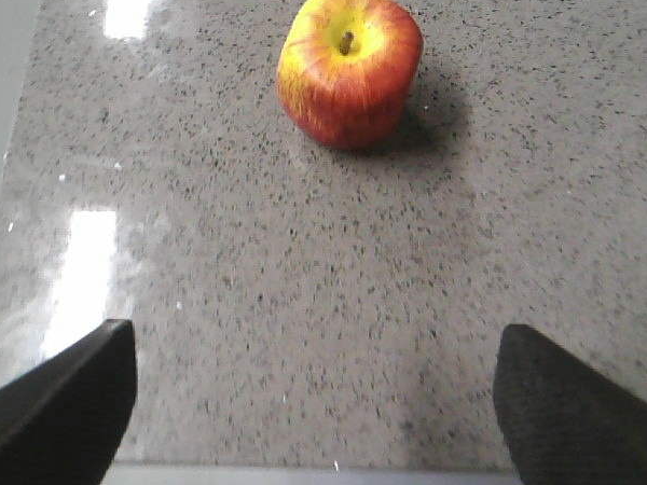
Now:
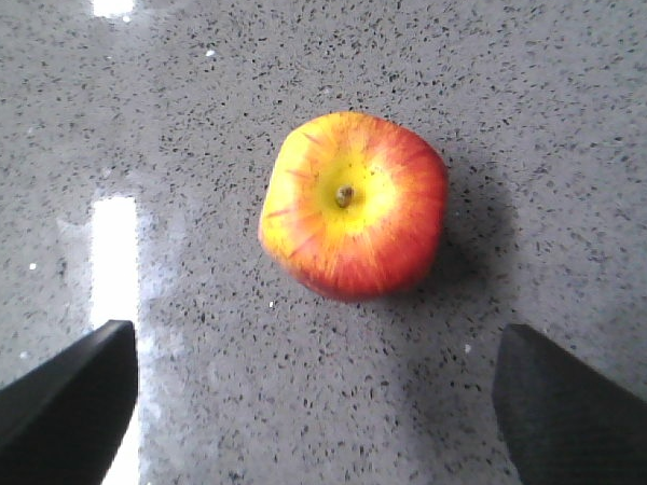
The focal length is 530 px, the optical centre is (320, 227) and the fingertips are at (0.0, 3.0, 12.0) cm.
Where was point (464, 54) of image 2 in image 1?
out of view
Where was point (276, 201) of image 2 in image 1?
[296, 34]
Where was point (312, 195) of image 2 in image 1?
[323, 33]
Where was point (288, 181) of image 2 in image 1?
[307, 21]
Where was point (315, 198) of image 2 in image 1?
[325, 36]
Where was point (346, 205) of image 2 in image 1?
[347, 52]
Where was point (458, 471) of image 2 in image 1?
[406, 289]
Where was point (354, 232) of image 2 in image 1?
[351, 62]
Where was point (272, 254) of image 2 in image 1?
[286, 83]
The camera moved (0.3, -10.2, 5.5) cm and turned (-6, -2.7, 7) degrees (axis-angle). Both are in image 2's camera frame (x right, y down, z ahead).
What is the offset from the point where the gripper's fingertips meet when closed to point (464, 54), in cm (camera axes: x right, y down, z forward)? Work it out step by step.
Match in image 1: out of view, so can't triangulate
Depth by eye ≈ 25.3 cm
Right of the camera = (x − centre x) × depth ÷ focal length = (464 − 320) × 25.3 ÷ 530 = 6.9 cm
Down from the camera = (y − centre y) × depth ÷ focal length = (54 − 227) × 25.3 ÷ 530 = -8.3 cm
Offset = (right, down, depth) − fingertips = (6.9, -8.3, 25.3) − (0.0, 3.0, 12.0) = (6.9, -11.3, 13.3) cm
Between the fingers? no
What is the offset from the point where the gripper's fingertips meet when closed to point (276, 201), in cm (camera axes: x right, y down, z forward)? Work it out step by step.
Match in image 1: (296, 34)
Lens distortion: small
Without the rotation = (296, 34) rotated by (6, 2.7, -7) degrees = (293, -28)
Parallax in y = -28 − 201 = -229 px
Pixels from centre = -28 − 227 = -255 px
Depth = (focal length × move down − pixels from centre × move ahead) ÷ parallax = (530 × (-10.2) − (-255) × 5.5) ÷ (-229) = (-5406 − (-1402.5)) ÷ (-229) = -4003.5 ÷ (-229) = 17.5 cm
Right of the camera = (x − centre x) × depth ÷ focal length = (276 − 320) × 17.5 ÷ 530 = -1.5 cm
Down from the camera = (y − centre y) × depth ÷ focal length = (201 − 227) × 17.5 ÷ 530 = -0.9 cm
Offset = (right, down, depth) − fingertips = (-1.5, -0.9, 17.5) − (0.0, 3.0, 12.0) = (-1.5, -3.9, 5.5) cm
Between the fingers? no
